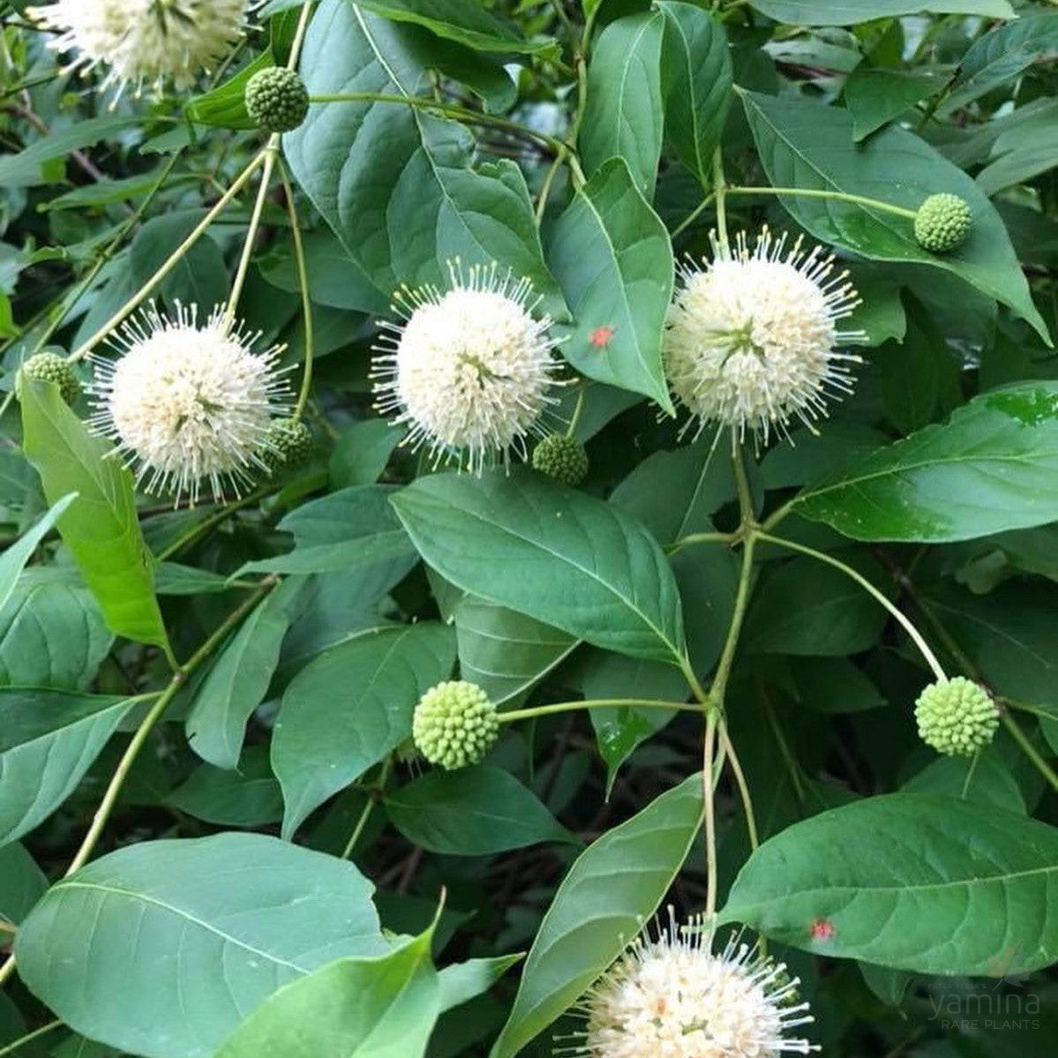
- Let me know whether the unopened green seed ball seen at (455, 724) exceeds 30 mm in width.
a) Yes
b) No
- b)
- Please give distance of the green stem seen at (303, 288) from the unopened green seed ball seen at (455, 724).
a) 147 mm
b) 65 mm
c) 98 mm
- c)
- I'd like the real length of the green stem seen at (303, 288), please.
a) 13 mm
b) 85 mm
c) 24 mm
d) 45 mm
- d)
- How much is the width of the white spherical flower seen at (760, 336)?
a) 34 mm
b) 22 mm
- a)
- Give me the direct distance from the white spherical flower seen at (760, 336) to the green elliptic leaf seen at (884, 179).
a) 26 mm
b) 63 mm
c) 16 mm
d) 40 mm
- d)
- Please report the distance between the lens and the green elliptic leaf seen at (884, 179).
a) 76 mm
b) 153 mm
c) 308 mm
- c)
